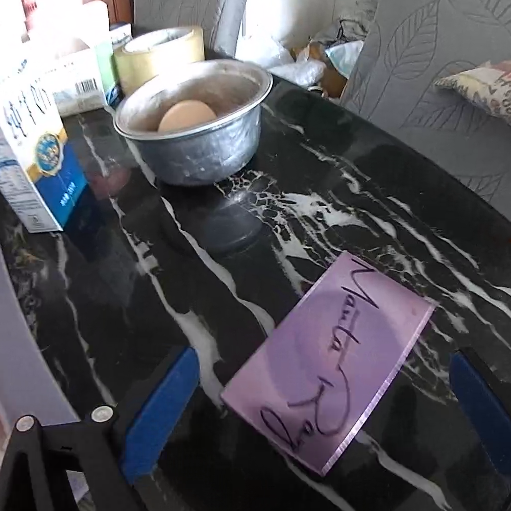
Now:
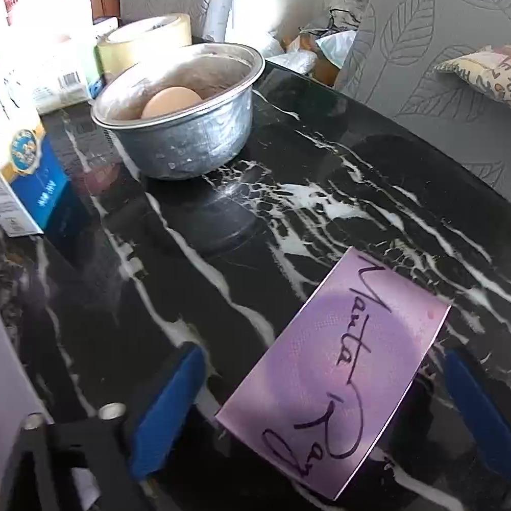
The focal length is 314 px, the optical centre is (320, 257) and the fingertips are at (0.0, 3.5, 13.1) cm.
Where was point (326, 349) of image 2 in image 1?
[319, 339]
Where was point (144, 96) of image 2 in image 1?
[161, 108]
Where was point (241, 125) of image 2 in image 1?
[250, 139]
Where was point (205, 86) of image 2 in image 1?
[218, 100]
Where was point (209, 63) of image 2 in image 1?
[221, 79]
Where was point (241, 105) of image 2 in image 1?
[250, 121]
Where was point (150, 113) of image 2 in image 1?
[168, 125]
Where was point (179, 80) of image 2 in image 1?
[194, 94]
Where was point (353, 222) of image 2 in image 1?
[349, 229]
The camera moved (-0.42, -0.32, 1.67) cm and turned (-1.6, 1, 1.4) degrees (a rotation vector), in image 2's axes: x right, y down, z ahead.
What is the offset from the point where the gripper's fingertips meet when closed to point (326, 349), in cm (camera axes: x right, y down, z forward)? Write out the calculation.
Match in image 1: (319, 339)
Lens distortion: small
With the camera's turn undone = (319, 339) rotated by (1.6, -1, -1.4) degrees = (315, 330)
Disparity in y = 330 - 349 = -19 px
Pixels from centre = 330 - 257 = 73 px
Depth = (focal length * move down - pixels from centre * move ahead) / disparity = (314 * (-0.32) - 73 * 1.67) / (-19) = (-100.48 - 121.91) / (-19) = -222.39 / (-19) = 11.7 cm
Right of the camera = (x - centre x) * depth / focal length = (326 - 320) * 11.7 / 314 = 0.2 cm
Down from the camera = (y - centre y) * depth / focal length = (349 - 257) * 11.7 / 314 = 3.4 cm
Offset = (right, down, depth) - fingertips = (0.2, 3.4, 11.7) - (0.0, 3.5, 13.1) = (0.2, -0.1, -1.4) cm
Would the fingertips close on that exact spot? yes
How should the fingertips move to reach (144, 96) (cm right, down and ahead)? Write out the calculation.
Match in image 1: (161, 108)
Lens distortion: too large to triangulate
Estimated depth ≈ 15.5 cm
Right of the camera ≈ -11.1 cm
Down from the camera ≈ -10.1 cm
Offset = (right, down, depth) - fingertips = (-11.1, -10.1, 15.5) - (0.0, 3.5, 13.1) = (-11.1, -13.6, 2.4) cm
Would the fingertips close on that exact spot? no
